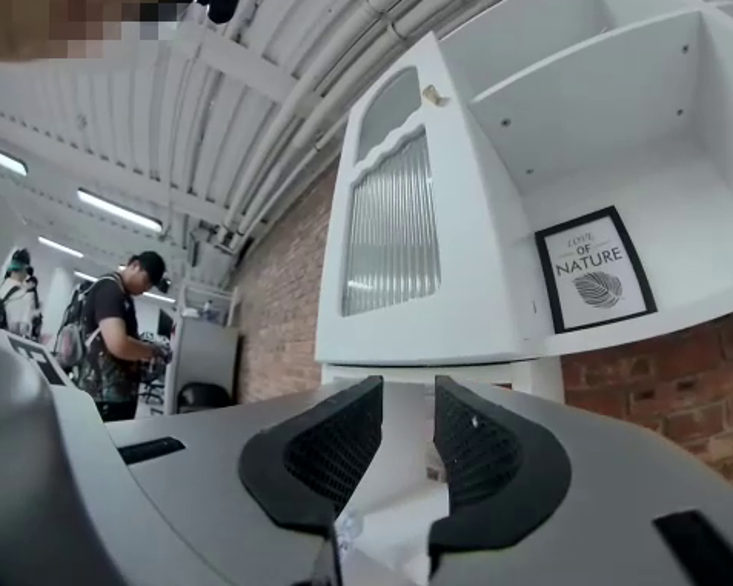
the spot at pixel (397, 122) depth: 0.34 m.
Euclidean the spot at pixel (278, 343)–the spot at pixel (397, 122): 1.32 m.
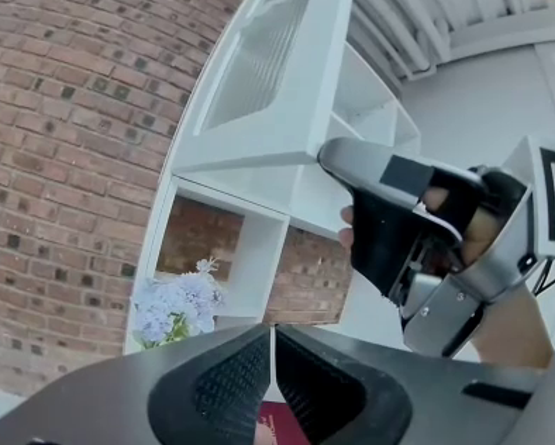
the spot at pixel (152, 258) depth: 0.34 m.
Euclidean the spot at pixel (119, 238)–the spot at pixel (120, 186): 0.16 m.
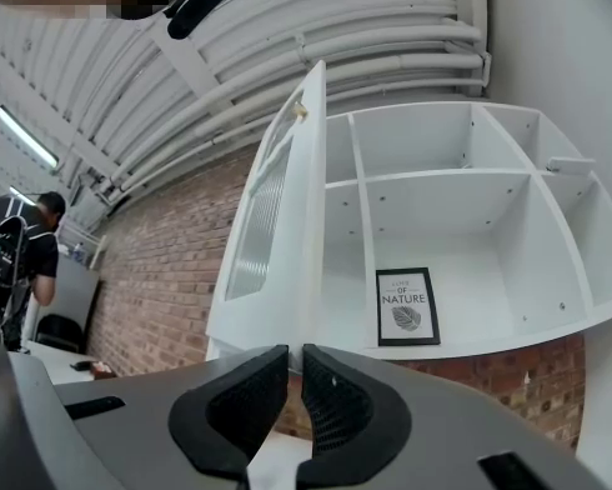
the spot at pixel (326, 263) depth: 0.56 m.
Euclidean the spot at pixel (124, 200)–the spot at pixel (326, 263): 3.19 m.
